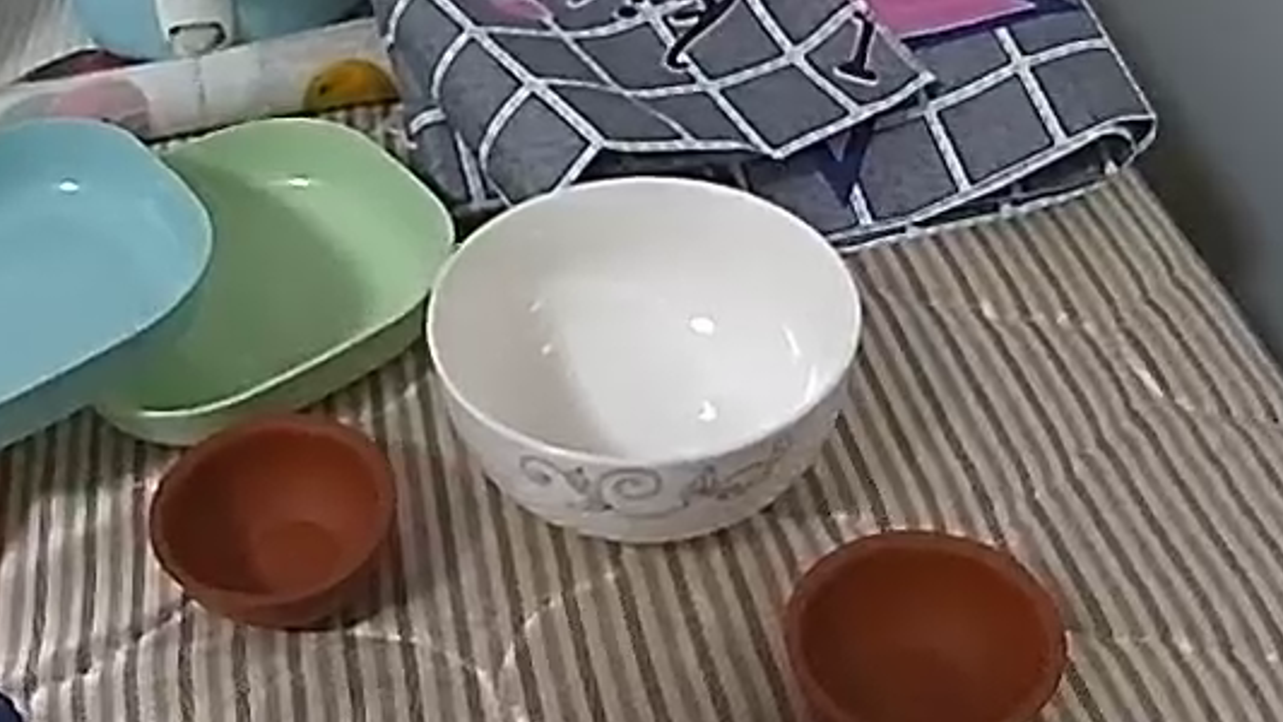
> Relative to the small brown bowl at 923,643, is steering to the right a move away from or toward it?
Toward.
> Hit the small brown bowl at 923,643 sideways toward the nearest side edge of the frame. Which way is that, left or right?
Right.
